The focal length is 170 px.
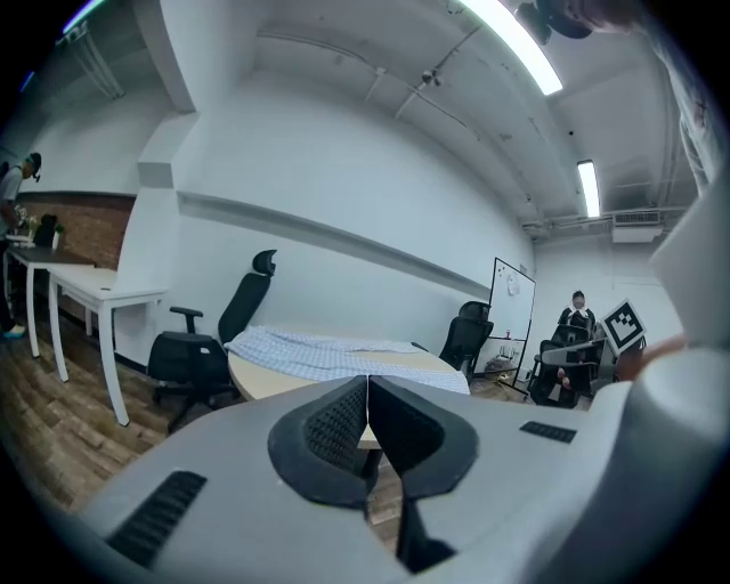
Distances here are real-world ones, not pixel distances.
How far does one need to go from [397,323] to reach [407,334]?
0.201 m

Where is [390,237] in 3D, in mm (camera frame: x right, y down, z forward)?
(226, -488, 1529)

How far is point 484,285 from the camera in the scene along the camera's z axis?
2.159m

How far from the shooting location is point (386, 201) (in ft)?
4.908

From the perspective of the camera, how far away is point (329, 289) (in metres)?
1.474

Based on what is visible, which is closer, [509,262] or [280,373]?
[280,373]

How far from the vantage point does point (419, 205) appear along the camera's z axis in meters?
1.653

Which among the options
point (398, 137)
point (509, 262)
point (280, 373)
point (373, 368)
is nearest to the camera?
point (280, 373)

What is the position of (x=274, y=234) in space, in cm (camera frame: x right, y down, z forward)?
(-74.5, -46.2, 127.2)

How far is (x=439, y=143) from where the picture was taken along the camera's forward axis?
5.745 feet

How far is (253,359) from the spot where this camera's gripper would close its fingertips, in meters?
0.507

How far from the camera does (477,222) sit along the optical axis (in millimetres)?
2079

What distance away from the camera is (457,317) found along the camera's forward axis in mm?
1256

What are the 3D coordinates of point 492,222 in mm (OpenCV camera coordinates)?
(1981, -1071, 2251)

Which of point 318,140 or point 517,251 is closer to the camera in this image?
point 318,140

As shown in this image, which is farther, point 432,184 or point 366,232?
point 432,184

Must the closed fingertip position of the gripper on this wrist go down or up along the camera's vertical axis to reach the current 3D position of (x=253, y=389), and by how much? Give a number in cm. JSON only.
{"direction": "down", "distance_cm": 17.4}

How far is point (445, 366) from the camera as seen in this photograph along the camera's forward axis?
75.7 centimetres

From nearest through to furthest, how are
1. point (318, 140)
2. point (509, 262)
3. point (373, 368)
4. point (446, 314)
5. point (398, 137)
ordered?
point (373, 368), point (318, 140), point (398, 137), point (446, 314), point (509, 262)

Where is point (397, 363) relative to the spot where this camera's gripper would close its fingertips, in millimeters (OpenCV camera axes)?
(128, 259, 596)

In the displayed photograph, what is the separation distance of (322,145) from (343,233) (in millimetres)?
833

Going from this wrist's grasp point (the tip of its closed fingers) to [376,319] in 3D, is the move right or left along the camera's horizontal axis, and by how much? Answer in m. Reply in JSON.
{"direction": "right", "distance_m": 0.101}

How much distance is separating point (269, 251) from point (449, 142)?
2479 millimetres

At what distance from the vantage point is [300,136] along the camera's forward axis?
3.750 ft

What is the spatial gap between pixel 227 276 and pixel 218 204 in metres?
0.595

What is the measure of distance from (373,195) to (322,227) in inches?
21.61

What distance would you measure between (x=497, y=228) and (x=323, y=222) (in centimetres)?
274.6
